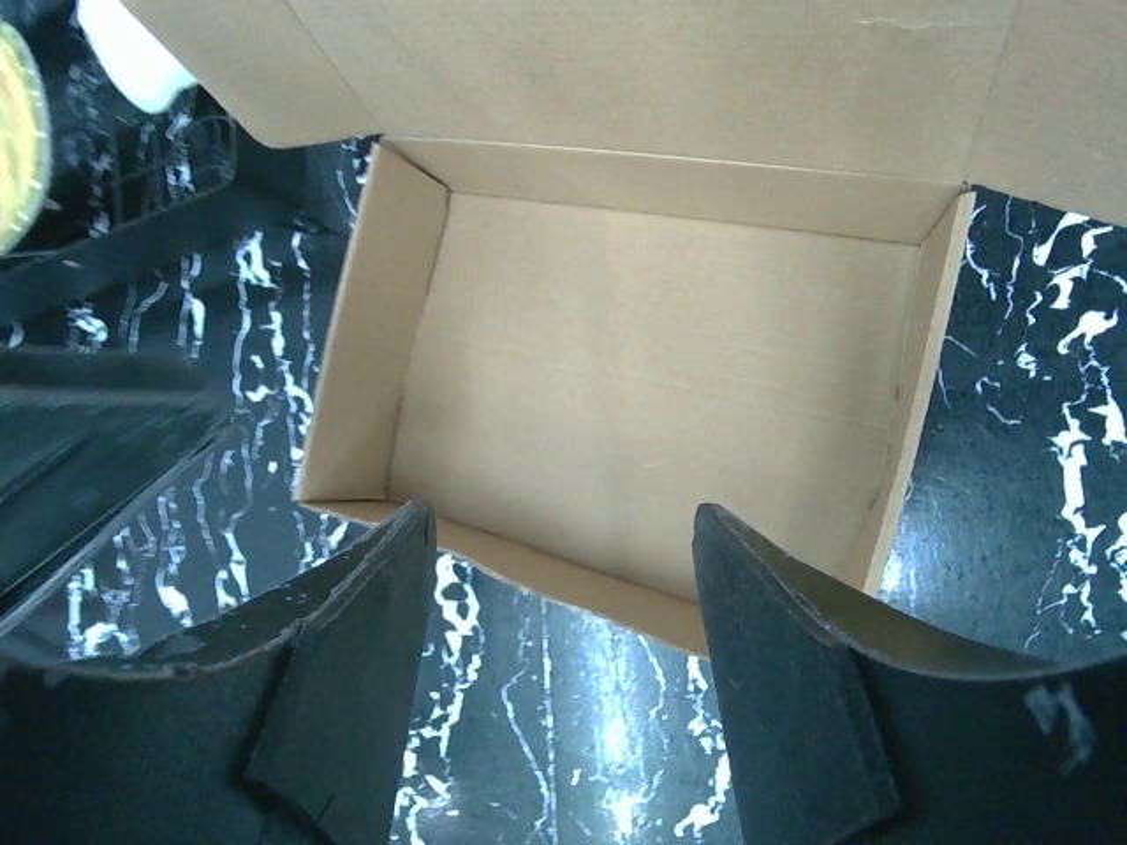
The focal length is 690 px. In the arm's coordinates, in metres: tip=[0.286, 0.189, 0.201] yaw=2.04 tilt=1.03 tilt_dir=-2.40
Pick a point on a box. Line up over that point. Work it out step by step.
Box: pixel (655, 254)
Spot straight below the gripper: (732, 507)
Error right in the image ≈ -0.033 m
Error up in the image ≈ 0.123 m
Image right, in the arm's axes = (cos(yaw), sin(yaw)) = (cos(2.04), sin(2.04)) = (-0.452, 0.892)
Image up, in the arm's axes = (-sin(yaw), cos(yaw)) = (-0.892, -0.452)
Move = error right × image right + error up × image up = -0.033 × (-0.452, 0.892) + 0.123 × (-0.892, -0.452) = (-0.095, -0.085) m
Target = tip + move = (0.286, 0.189) + (-0.095, -0.085) = (0.191, 0.104) m
Distance to move = √((-0.095)² + (-0.085)²) = 0.127 m
Lined up already (within 0.02 m)? 0.127 ≥ 0.02, so no
